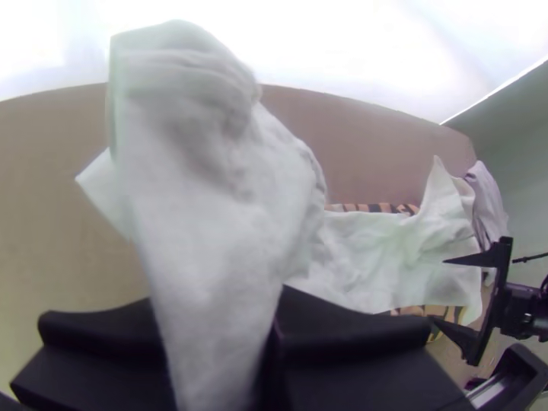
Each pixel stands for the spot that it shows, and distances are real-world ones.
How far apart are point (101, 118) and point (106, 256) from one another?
148mm

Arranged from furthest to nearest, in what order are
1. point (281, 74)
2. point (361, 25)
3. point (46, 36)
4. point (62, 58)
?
point (281, 74)
point (361, 25)
point (62, 58)
point (46, 36)

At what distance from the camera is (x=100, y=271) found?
19.2 centimetres

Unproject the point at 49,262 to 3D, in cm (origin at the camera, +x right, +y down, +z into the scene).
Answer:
(-20.4, 5.3, 17.1)

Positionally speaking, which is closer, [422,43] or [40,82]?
[40,82]

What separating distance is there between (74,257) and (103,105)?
0.548 ft

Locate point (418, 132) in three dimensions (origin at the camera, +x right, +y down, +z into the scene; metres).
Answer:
(0.303, -0.148, 0.470)

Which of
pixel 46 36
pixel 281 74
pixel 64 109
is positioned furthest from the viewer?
pixel 281 74

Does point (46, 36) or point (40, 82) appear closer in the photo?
point (46, 36)

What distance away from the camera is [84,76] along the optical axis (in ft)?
1.289

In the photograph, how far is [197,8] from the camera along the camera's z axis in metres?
0.348

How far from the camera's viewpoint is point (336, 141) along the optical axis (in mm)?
350

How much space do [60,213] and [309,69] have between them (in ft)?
1.905

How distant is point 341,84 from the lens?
0.624 meters

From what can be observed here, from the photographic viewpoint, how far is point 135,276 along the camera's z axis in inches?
8.11

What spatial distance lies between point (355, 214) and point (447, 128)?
508mm

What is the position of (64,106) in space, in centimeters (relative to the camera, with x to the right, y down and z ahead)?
(-22.8, -11.4, 20.8)

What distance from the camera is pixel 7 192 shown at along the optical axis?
0.530 ft

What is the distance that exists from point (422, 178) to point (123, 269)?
0.483 metres

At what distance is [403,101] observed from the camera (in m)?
0.709

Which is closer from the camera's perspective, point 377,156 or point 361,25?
point 377,156

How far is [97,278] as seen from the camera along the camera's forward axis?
0.190 metres

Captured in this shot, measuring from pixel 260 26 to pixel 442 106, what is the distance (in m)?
0.741
